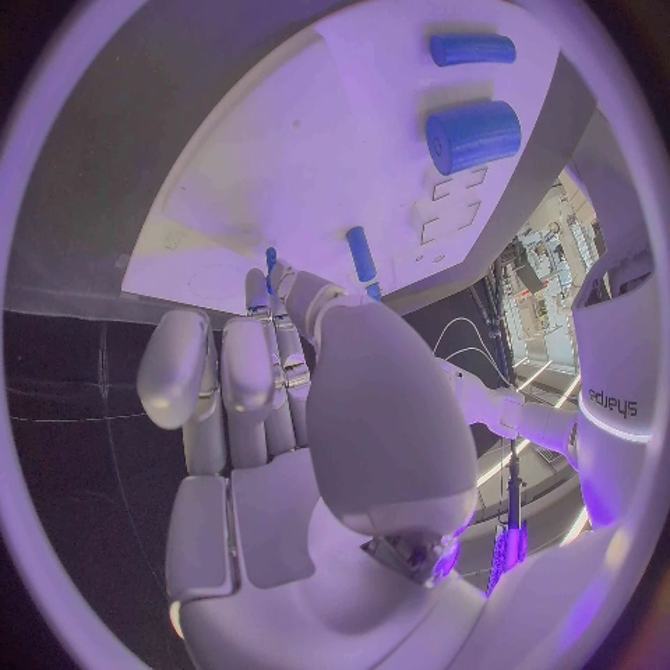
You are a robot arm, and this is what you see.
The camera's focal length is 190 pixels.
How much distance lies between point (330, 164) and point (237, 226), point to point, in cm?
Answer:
7.9 cm
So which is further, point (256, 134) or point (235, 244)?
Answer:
point (235, 244)
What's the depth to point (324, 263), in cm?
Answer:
21.5 cm
